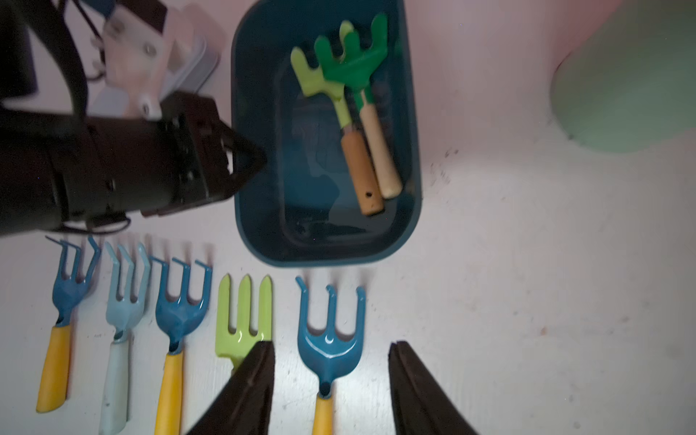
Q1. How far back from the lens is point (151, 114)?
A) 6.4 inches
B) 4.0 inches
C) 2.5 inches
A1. A

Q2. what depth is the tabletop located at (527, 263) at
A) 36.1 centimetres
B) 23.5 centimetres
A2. B

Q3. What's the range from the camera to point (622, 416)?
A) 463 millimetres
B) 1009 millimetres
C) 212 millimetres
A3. C

